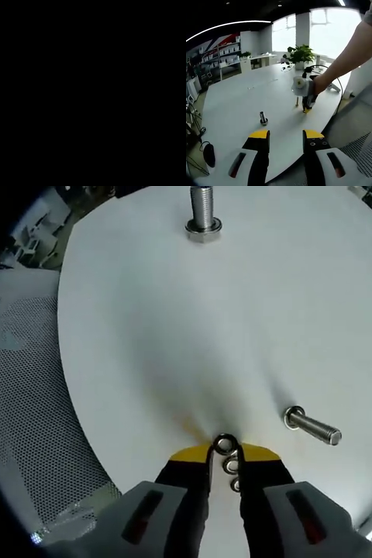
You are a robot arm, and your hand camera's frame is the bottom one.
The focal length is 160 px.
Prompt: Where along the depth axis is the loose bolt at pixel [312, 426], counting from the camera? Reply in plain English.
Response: The estimated depth of the loose bolt at pixel [312, 426] from the camera is 0.071 m.

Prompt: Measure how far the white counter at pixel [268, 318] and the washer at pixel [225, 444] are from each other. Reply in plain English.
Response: The segment joining the white counter at pixel [268, 318] and the washer at pixel [225, 444] has a length of 0.106 m.

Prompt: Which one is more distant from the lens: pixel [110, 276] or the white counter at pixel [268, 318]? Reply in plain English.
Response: Comparing the white counter at pixel [268, 318] and pixel [110, 276], the more distant object is pixel [110, 276].

